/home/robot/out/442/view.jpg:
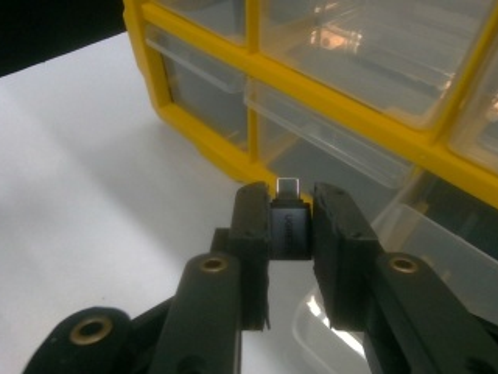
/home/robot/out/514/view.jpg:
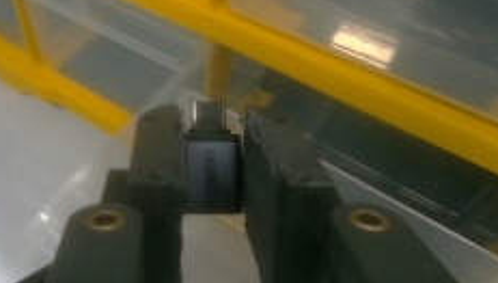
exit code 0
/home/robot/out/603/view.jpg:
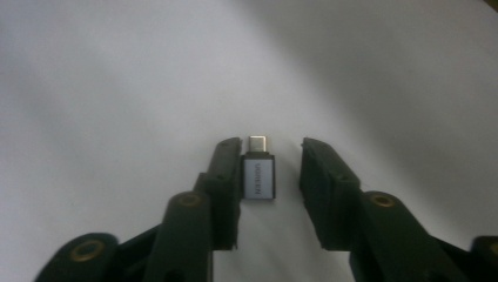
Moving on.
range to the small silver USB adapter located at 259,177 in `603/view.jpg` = 4.3 in.
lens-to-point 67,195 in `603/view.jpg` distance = 4.4 in.
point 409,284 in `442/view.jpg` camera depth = 2.5 in.
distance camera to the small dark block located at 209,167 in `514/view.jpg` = 3.7 in.
